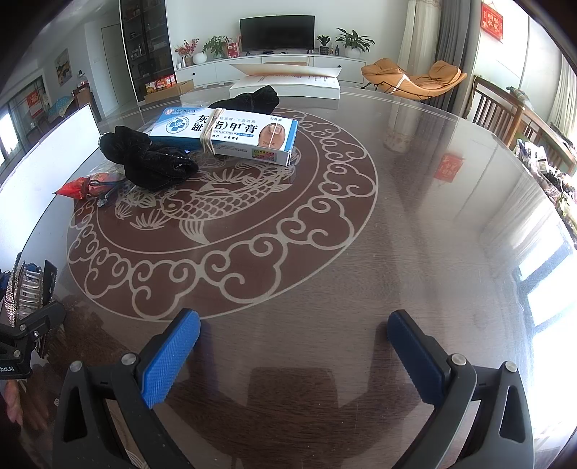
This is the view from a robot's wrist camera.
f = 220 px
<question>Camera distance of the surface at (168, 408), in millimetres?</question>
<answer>82</answer>
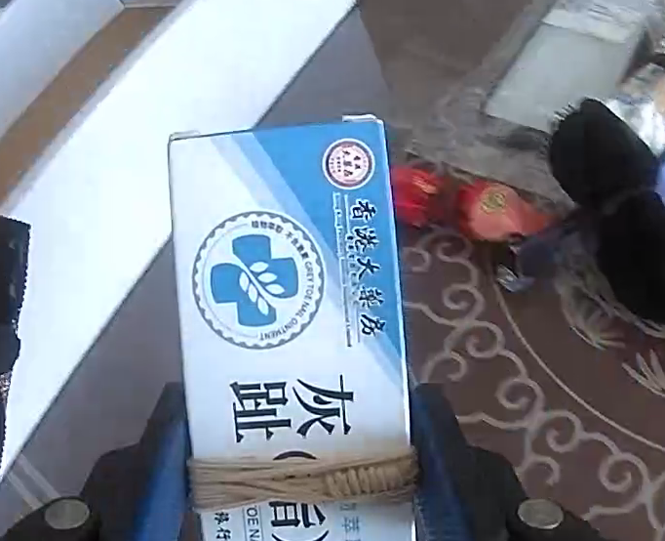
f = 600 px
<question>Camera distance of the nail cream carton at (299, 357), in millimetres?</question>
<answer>102</answer>
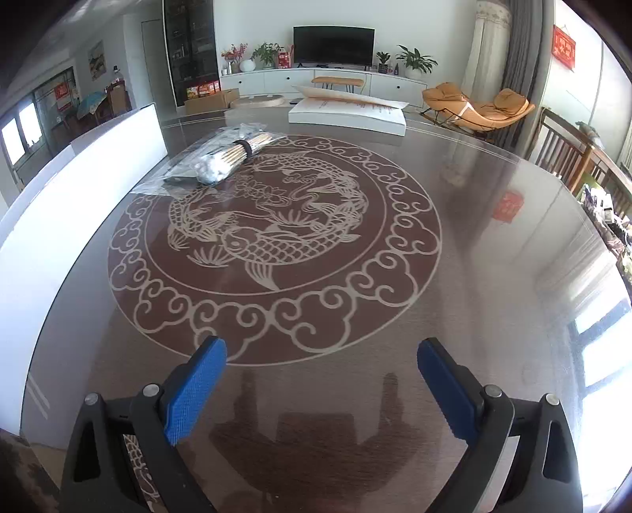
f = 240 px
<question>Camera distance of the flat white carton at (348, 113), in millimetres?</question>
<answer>351</answer>
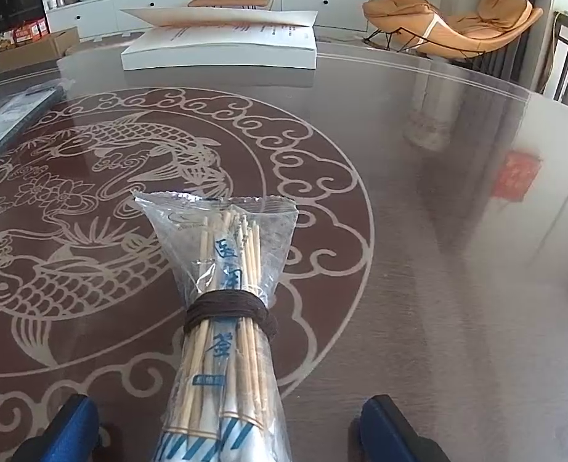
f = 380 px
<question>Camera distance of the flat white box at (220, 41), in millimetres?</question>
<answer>358</answer>
